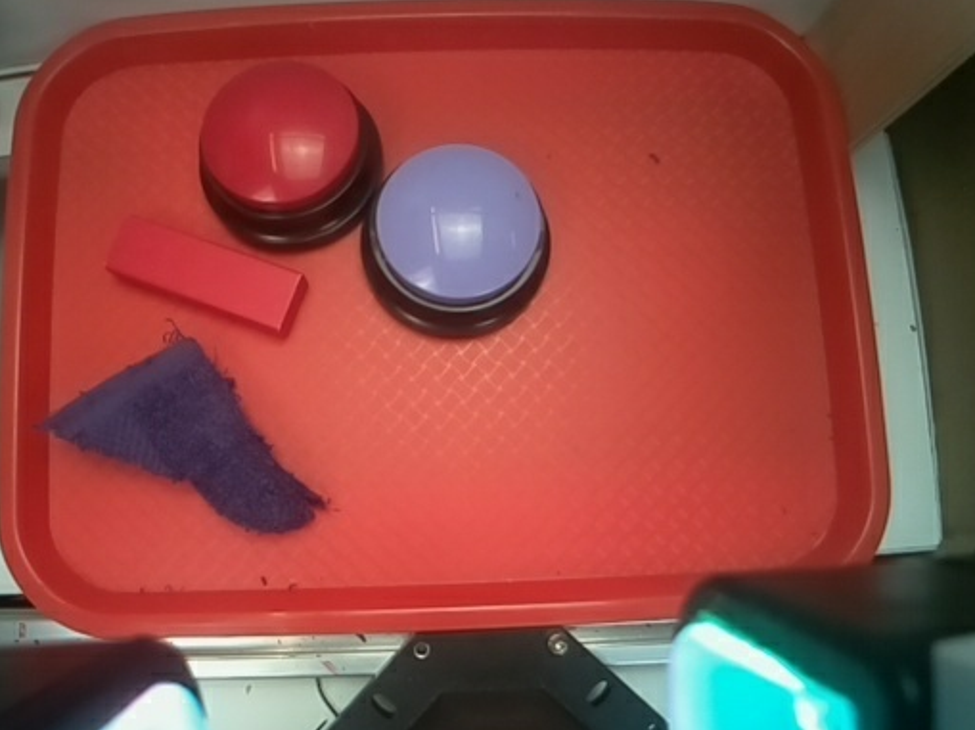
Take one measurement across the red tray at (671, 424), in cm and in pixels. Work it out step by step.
Real size ≈ 40.2 cm
Opposite edges: (3, 329), (866, 302)
Size in pixels = √((866 - 3)² + (329 - 302)²) = 863 px
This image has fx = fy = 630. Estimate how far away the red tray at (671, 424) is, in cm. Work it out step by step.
Depth = focal length · real size / size in pixels = 630 · 40.2 / 863 = 29.3 cm
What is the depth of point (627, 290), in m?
0.298
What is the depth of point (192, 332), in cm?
29.2
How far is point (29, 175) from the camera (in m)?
0.285
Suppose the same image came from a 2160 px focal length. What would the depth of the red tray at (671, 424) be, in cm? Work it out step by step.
Depth = focal length · real size / size in pixels = 2160 · 40.2 / 863 = 100.6 cm
